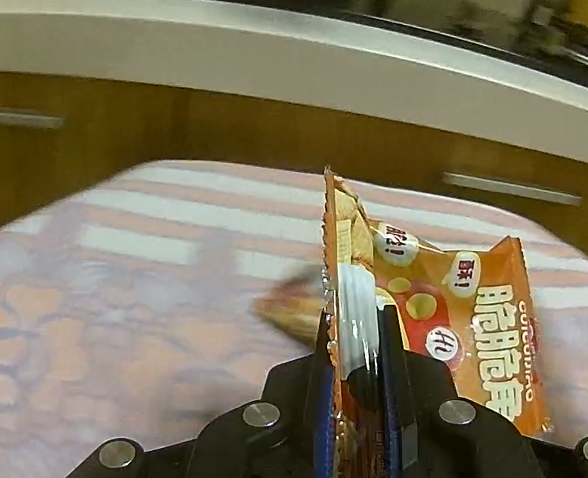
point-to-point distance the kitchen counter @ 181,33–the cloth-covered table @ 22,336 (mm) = 225
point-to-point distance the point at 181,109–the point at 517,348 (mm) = 306
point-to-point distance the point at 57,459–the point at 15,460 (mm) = 21
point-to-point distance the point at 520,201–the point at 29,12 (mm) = 461
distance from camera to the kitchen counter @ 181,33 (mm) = 304
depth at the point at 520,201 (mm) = 402
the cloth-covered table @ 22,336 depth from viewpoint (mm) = 207
